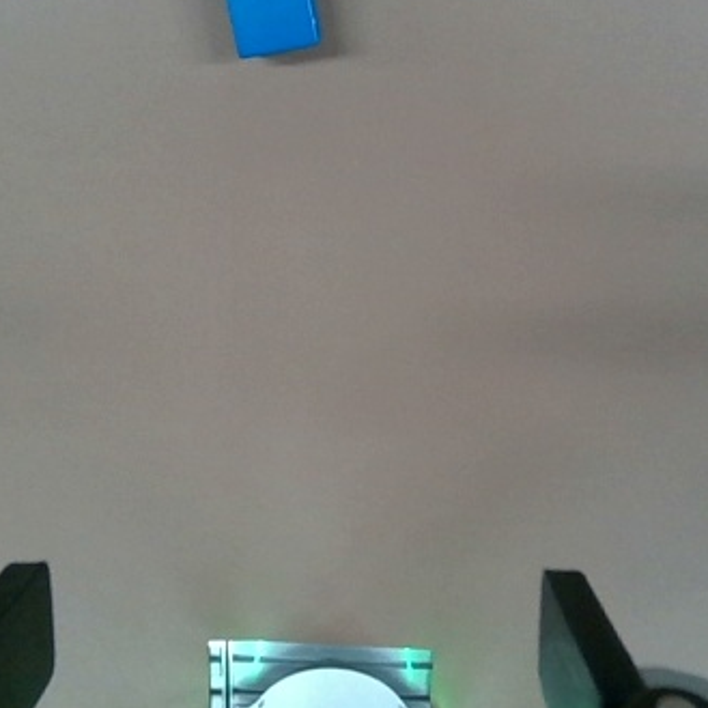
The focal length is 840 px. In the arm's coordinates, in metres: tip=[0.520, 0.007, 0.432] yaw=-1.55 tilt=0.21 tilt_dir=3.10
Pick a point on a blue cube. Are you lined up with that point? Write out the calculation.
Blue cube: pixel (272, 1)
Spot straight below the gripper: (345, 167)
Error right in the picture ~ -0.041 m
Error up in the picture ~ 0.110 m
Picture right, in the arm's axes = (cos(yaw), sin(yaw)) = (cos(-1.55), sin(-1.55)) = (0.021, -1.000)
Picture up, in the arm's axes = (-sin(yaw), cos(yaw)) = (1.000, 0.021)
Move = error right * picture right + error up * picture up = -0.041 * (0.021, -1.000) + 0.110 * (1.000, 0.021) = (0.109, 0.043) m
Target = tip + move = (0.520, 0.007) + (0.109, 0.043) = (0.629, 0.050) m
Distance to move = sqrt(0.109**2 + 0.043**2) = 0.117 m
Lined up (within 0.02 m)? 0.117 >= 0.02, so no
